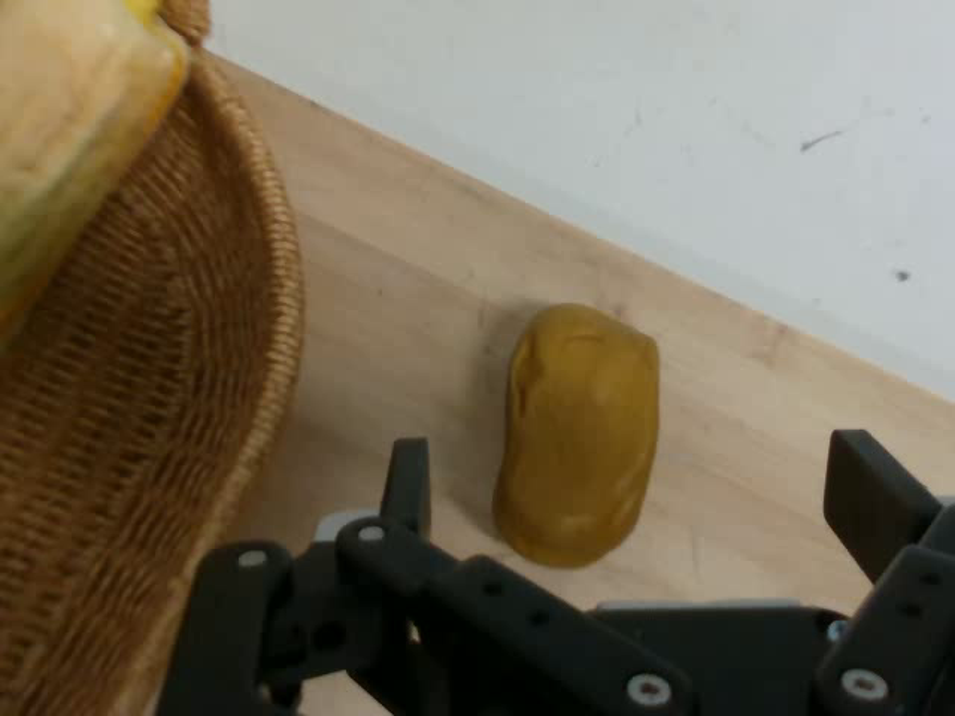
At full length, the yellow vegetable located at (585, 373) measures close to 3.5 in.
The real width of the yellow vegetable located at (585, 373) is roughly 2.0 in.
Judging by eye, the basket is 12.9 in from the camera.
